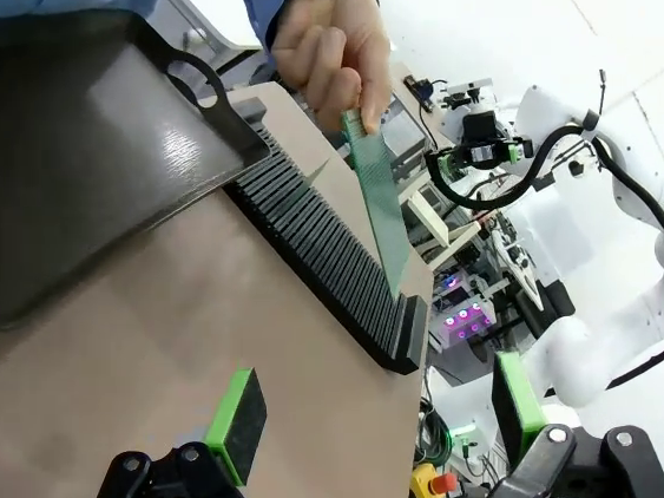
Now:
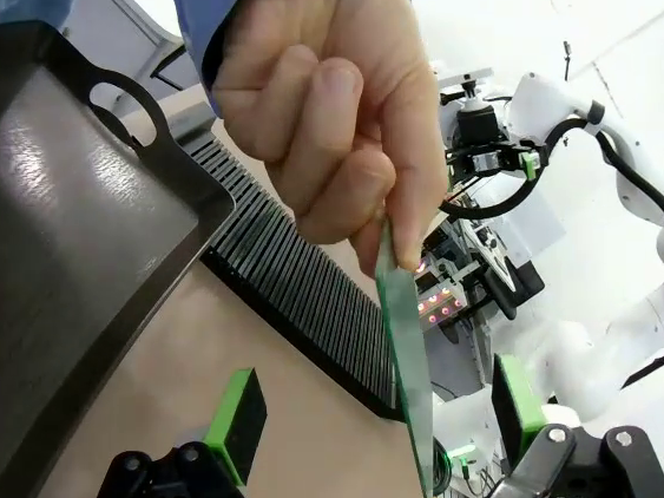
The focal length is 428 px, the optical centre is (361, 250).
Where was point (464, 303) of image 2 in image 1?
[493, 321]
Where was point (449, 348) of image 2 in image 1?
[477, 367]
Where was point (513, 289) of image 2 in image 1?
[541, 308]
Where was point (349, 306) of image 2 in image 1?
[364, 272]
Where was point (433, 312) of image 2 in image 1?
[462, 327]
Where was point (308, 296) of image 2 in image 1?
[329, 257]
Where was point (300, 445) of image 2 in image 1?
[307, 365]
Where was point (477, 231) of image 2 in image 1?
[508, 249]
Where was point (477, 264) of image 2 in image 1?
[507, 282]
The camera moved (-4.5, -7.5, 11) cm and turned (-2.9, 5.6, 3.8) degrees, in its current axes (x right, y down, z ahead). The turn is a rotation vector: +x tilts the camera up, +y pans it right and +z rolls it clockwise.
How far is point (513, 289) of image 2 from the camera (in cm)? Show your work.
Match in image 1: (541, 308)
Lens distortion: too large to triangulate
Depth ≈ 268.1 cm
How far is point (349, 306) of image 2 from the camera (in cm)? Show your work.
Match in image 1: (364, 272)
Lens distortion: small
Without the rotation = (364, 272) rotated by (2.9, -5.6, -3.8) degrees = (323, 252)
Disparity in y = 252 - 306 = -54 px
Pixels from centre = 252 - 250 = 2 px
Depth = (focal length * move down - pixels from centre * move ahead) / disparity = (428 * (-7.5) - 2 * 11) / (-54) = (-3210 - 22) / (-54) = -3232 / (-54) = 59.9 cm
